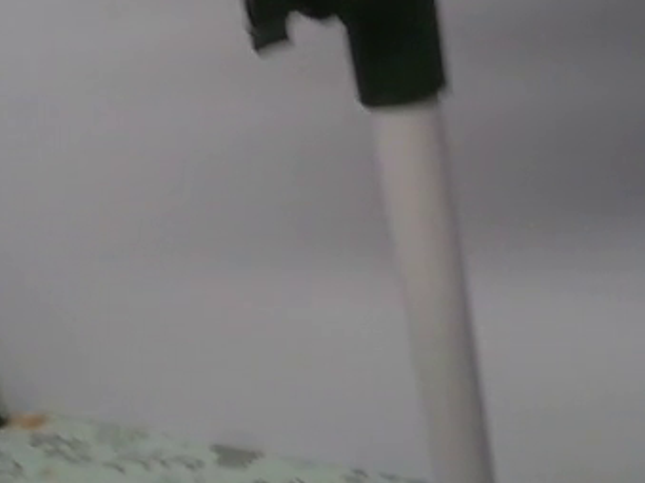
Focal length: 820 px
**How far away from the viewer does the surface at (139, 400) sit?
[A] 32.6 inches [B] 58.2 inches [C] 10.2 inches [D] 18.2 inches**
A

**Based on this photo, what's the distance between the surface at (491, 23) and the surface at (324, 453)?
[A] 8.7 inches [B] 57.8 inches [C] 16.3 inches [D] 30.7 inches**
C

**What's the range from the camera to the surface at (491, 23)?
[A] 11.4 inches [B] 6.5 inches [C] 20.0 inches [D] 35.2 inches**
C

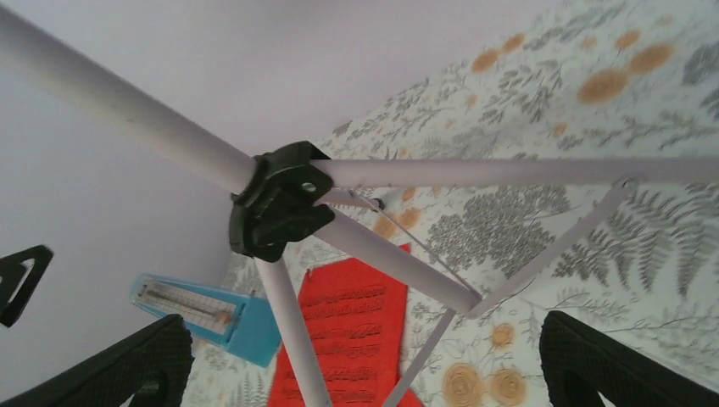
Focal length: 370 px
**How far away from the viewer does the surface at (565, 88) sit?
[A] 23.1 inches [B] 14.7 inches [C] 9.4 inches [D] 36.2 inches**
B

**Based on this photo, what's the distance between the surface at (565, 88) and the surface at (556, 90)?**
0.4 inches.

**What's the range from the camera to the surface at (403, 310)?
[A] 15.3 inches [B] 27.0 inches**
A

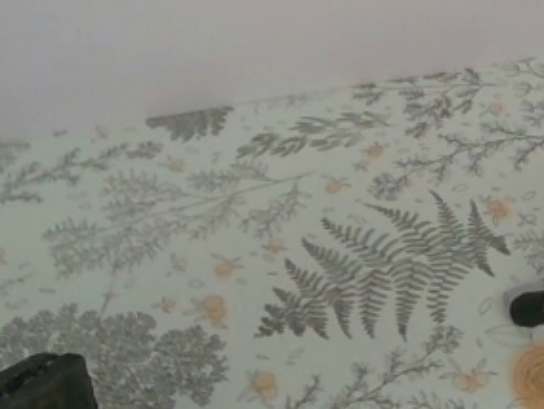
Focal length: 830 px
**How far away from the viewer does the surface at (432, 270) sit?
[A] 19.5 inches [B] 10.2 inches**
A

**Based on this photo, what's the distance between the surface at (165, 157) and the surface at (334, 371)?
[A] 4.3 inches [B] 14.9 inches [C] 8.0 inches**
C

**What's the range from the camera to the surface at (264, 373)?
[A] 3.1 inches [B] 18.4 inches [C] 10.1 inches [D] 5.6 inches**
B

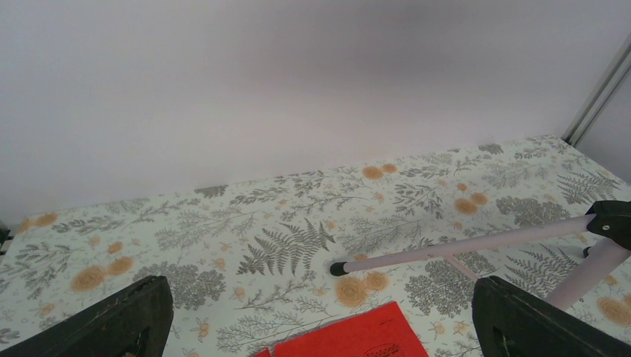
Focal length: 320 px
**How far away from the viewer does the surface at (343, 296) sit?
[A] 5.4 inches [B] 17.3 inches [C] 31.1 inches [D] 9.7 inches**
B

**Based on this photo, what's the distance between the surface at (327, 208) and the surface at (530, 152)?
[A] 9.7 inches [B] 28.3 inches [C] 19.8 inches [D] 13.9 inches**
C

**What's the range from the camera to the surface at (71, 45)?
[A] 8.1 inches [B] 2.2 inches [C] 15.4 inches [D] 4.3 inches**
C

